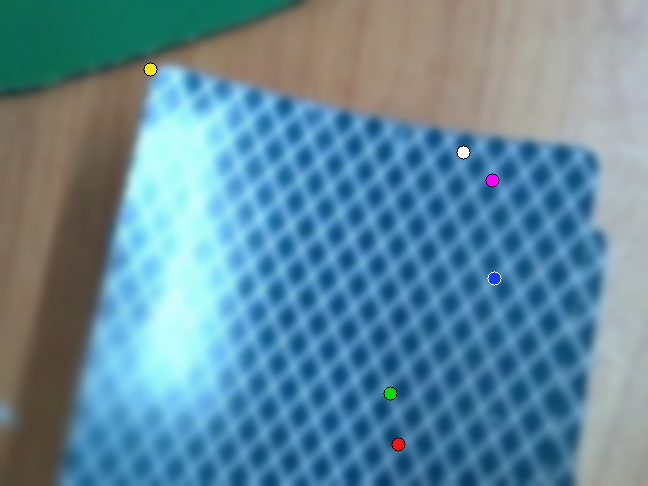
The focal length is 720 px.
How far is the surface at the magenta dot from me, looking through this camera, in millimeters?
92 millimetres
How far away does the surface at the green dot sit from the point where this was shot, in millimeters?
89 millimetres
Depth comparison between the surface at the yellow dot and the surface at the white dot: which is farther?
The surface at the yellow dot
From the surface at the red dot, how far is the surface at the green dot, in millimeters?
6 millimetres
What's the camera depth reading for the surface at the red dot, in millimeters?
88 millimetres
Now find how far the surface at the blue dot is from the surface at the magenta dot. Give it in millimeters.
12 millimetres
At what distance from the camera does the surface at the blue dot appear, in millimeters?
91 millimetres
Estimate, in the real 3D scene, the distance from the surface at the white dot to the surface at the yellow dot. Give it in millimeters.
56 millimetres
